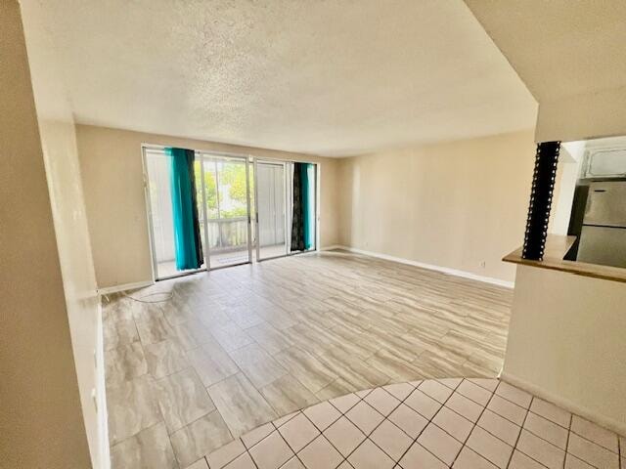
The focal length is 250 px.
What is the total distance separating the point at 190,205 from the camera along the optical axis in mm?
4270

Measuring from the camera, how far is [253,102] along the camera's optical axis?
2.43 meters

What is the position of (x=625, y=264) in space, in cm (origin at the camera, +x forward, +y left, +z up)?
(306, -388, -37)

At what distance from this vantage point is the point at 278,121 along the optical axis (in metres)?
3.08

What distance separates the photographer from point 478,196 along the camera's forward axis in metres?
4.05

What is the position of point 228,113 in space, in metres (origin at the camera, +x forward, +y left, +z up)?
(2.78, 0.95, 1.36)

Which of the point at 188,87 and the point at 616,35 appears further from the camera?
the point at 188,87

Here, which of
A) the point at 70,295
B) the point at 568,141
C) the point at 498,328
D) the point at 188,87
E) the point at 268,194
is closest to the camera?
the point at 70,295

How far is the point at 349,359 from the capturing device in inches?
84.2

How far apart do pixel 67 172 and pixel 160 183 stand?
3.95 metres

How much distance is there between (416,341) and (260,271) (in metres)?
3.04

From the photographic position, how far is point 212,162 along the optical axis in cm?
513

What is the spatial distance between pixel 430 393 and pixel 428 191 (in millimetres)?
3747

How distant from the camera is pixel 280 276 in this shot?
14.4 feet

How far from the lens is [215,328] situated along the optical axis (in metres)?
2.62

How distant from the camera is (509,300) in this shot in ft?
10.9

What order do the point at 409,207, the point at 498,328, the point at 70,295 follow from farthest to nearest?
the point at 409,207
the point at 498,328
the point at 70,295

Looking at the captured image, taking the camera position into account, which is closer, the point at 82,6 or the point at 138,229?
the point at 82,6

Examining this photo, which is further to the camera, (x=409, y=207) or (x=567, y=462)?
(x=409, y=207)

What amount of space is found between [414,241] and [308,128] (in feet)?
10.1

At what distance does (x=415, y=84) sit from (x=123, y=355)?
135 inches

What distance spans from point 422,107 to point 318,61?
4.73 feet

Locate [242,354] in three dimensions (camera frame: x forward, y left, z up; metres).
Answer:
(2.21, 0.64, -1.08)
